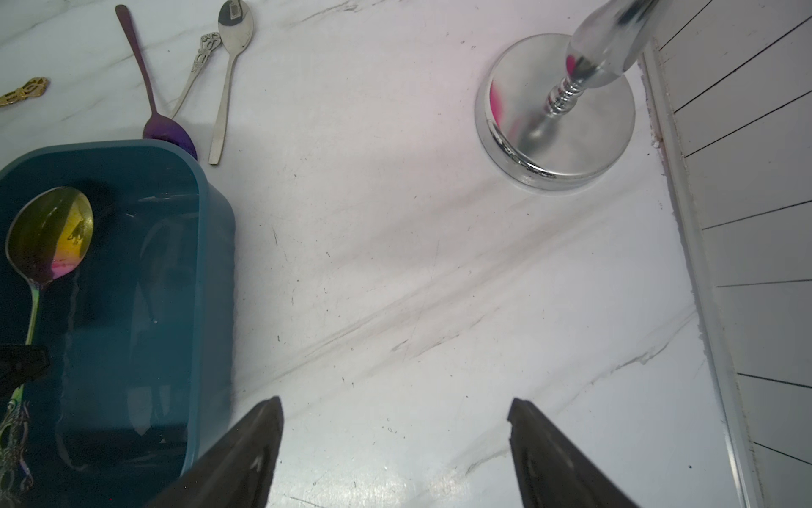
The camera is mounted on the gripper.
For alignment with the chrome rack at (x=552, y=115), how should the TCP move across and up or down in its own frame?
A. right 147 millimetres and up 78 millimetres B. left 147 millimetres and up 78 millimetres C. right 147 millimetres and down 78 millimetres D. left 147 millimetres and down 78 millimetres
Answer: A
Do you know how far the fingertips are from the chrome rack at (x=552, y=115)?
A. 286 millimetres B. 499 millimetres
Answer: A
